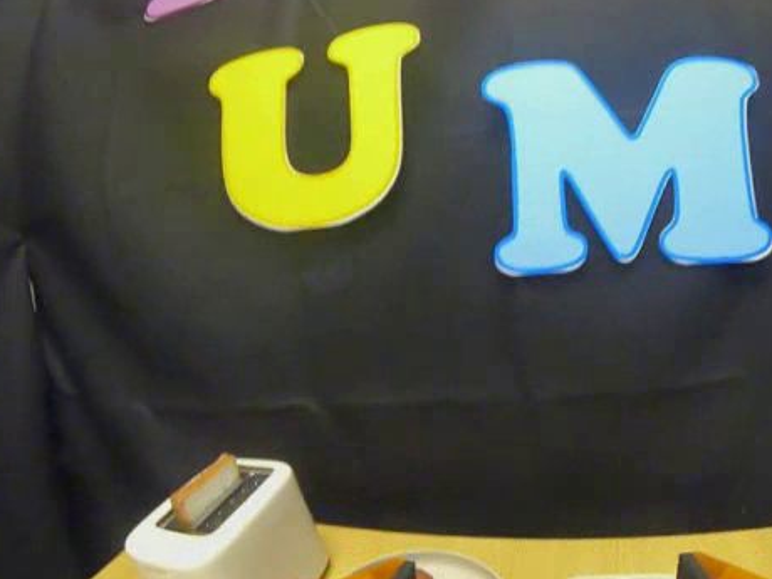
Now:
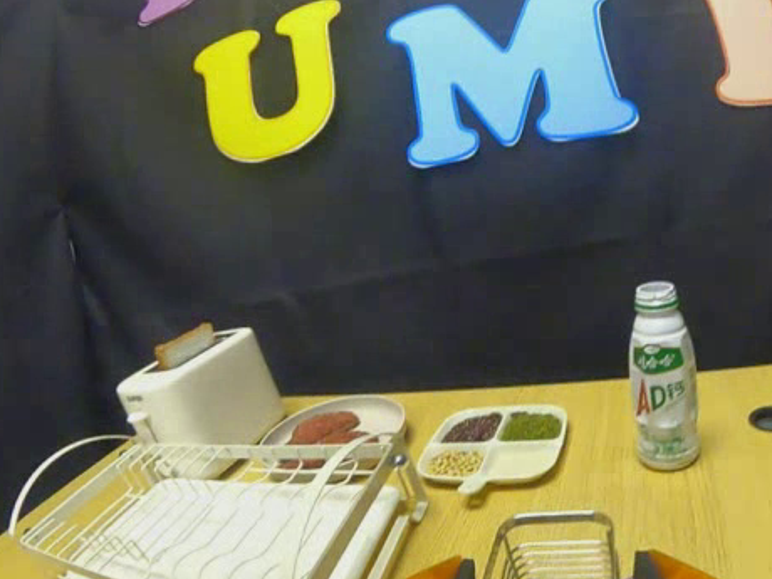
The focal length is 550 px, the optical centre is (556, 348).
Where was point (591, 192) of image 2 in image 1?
[704, 324]
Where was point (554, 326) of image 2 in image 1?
[643, 468]
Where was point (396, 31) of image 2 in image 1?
[494, 85]
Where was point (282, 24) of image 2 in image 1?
[338, 48]
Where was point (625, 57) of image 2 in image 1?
[765, 167]
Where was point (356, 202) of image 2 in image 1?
[415, 301]
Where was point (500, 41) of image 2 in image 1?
[628, 124]
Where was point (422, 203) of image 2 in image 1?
[504, 318]
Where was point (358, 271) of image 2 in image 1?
[410, 386]
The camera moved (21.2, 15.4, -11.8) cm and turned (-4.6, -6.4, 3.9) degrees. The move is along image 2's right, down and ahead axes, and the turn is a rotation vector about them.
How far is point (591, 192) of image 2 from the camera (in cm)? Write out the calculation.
In image 1: (704, 324)
Lens distortion: too large to triangulate
Depth by eye ≈ 77.1 cm
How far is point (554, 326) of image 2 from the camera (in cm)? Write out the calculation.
In image 1: (643, 468)
Lens distortion: too large to triangulate
Depth by eye ≈ 84.8 cm
